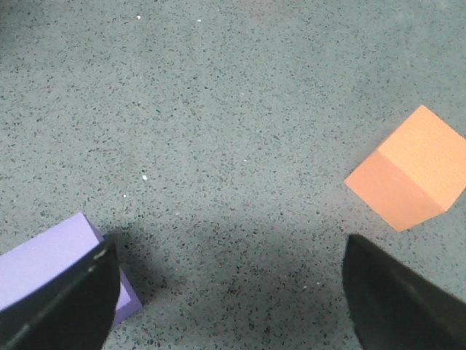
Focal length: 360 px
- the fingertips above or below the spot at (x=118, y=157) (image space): below
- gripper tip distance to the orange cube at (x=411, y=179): 18 centimetres
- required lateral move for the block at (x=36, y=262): left
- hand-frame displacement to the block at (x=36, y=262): 11 centimetres left, 5 centimetres down, 7 centimetres forward
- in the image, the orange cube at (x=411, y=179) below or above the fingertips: above
